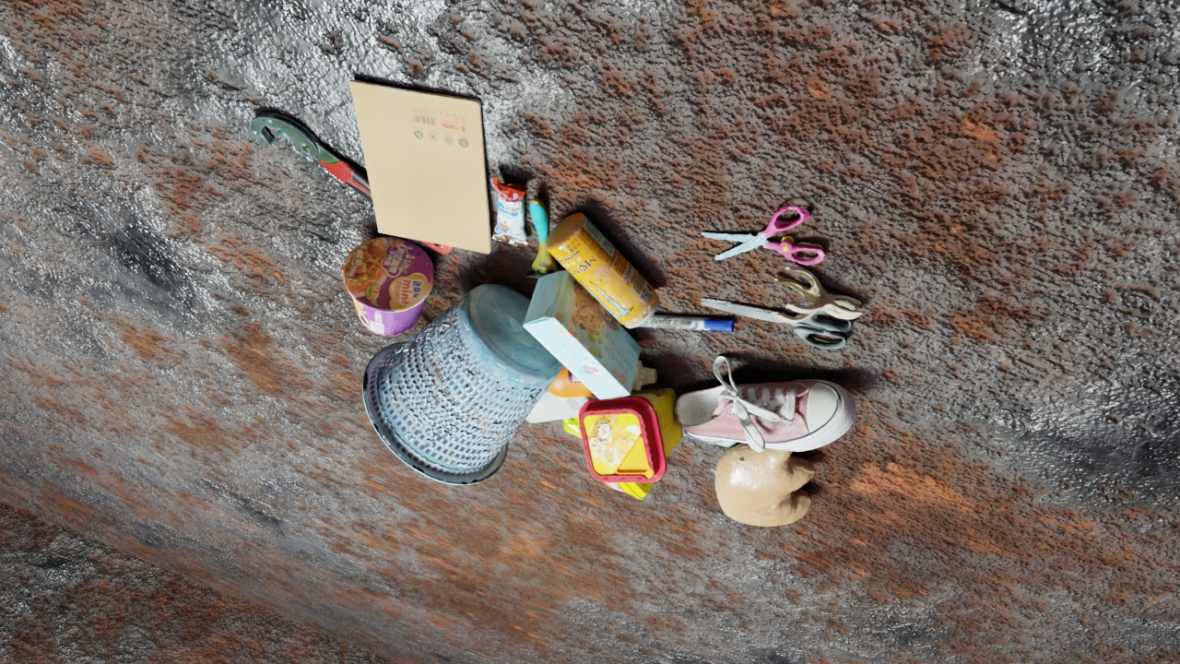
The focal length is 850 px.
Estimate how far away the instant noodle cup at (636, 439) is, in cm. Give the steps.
Opposite edges: (579, 437), (682, 437)
Real size across the view ≈ 13.7 cm
Size in pixels = 682 − 579 = 103 px
Depth = focal length × real size / size in pixels = 850 × 13.7 / 103 = 113.1 cm
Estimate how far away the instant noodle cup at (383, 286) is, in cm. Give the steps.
Opposite edges: (388, 236), (388, 336)
Real size across the view ≈ 13.0 cm
Size in pixels = 336 − 236 = 100 px
Depth = focal length × real size / size in pixels = 850 × 13.0 / 100 = 110.5 cm
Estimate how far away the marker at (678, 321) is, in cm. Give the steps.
Opposite edges: (642, 319), (733, 325)
Real size across the view ≈ 11.2 cm
Size in pixels = √((733 − 642)² + (325 − 319)²) = 91 px
Depth = focal length × real size / size in pixels = 850 × 11.2 / 91 = 104.6 cm
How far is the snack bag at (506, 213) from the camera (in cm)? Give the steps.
Opposite edges: (500, 175), (501, 241)
Real size across the view ≈ 7.5 cm
Size in pixels = √((501 − 500)² + (241 − 175)²) = 66 px
Depth = focal length × real size / size in pixels = 850 × 7.5 / 66 = 96.6 cm
